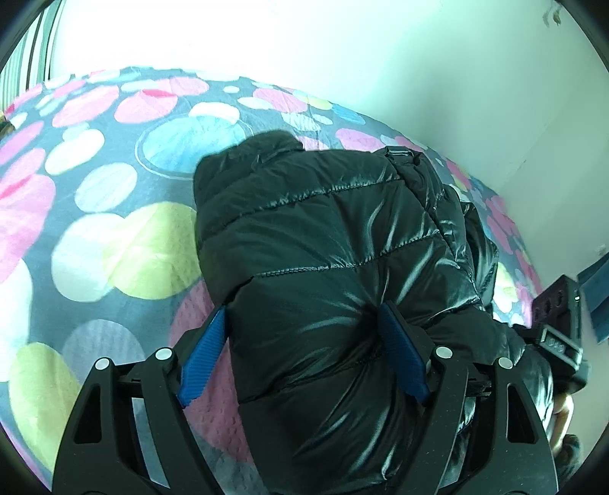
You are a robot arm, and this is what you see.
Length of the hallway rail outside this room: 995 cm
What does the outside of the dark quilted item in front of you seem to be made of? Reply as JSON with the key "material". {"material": "shiny synthetic fabric"}
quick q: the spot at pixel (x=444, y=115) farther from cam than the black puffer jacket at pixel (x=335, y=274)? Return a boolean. true
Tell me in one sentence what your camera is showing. A shiny black puffer garment lies on a surface covered in colourful spotted fabric, with blue-padded gripper fingers over it and another black device held at the right.
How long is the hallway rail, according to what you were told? It's 995 cm long.
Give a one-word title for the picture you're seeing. Jacket
